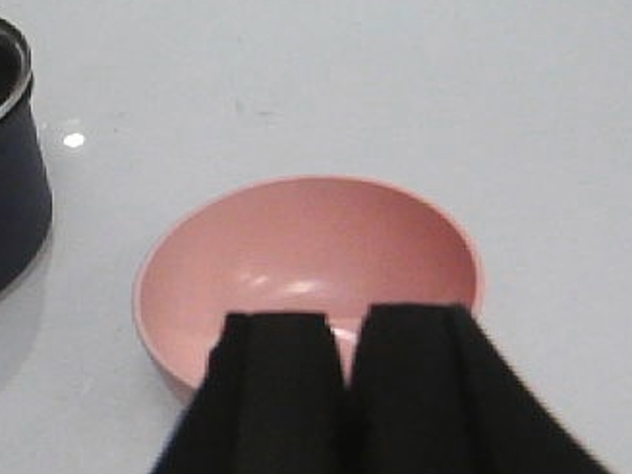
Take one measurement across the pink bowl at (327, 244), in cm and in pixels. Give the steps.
Physical size ~ 13.6 cm
Edge pixels: (134, 303), (474, 249)
Size in the image = sqrt((474 - 134)**2 + (303 - 249)**2) = 344 px
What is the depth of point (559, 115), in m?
0.574
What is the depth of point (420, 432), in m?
0.086
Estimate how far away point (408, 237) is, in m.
0.414
